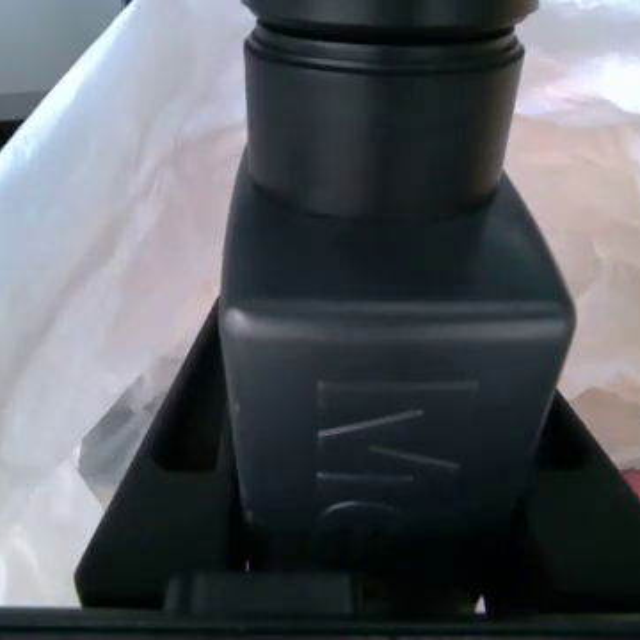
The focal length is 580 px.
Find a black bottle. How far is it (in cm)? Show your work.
Location: (400, 317)
Opposite edges: (223, 287), (564, 287)
Size in pixels = 564 - 223 = 341 px
Real size ≈ 3.5 cm
Distance from the camera = focal length * real size / size in pixels = 580 * 3.5 / 341 = 6.0 cm
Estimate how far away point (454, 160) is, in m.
0.063
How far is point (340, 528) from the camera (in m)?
0.073
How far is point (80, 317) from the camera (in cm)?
11.3
